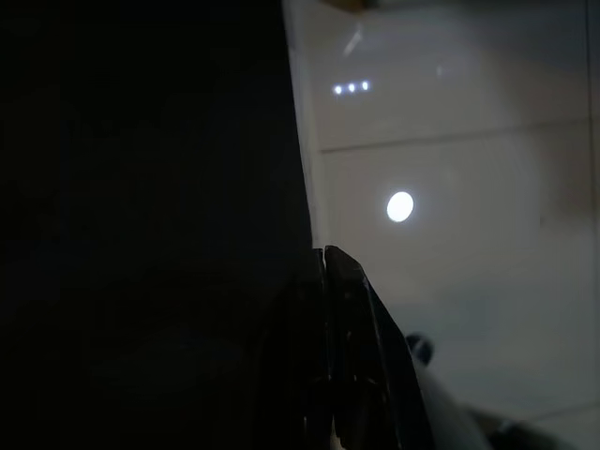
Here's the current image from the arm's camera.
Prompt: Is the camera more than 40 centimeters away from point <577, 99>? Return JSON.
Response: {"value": true}

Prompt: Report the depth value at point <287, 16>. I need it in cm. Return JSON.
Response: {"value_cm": 62.9}

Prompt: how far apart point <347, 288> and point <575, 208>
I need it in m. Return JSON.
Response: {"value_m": 0.915}

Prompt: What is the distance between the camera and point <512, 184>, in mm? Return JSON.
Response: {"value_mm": 774}

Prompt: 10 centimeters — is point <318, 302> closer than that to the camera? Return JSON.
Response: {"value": true}

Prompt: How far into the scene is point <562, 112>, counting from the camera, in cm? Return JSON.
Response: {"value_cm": 80.0}

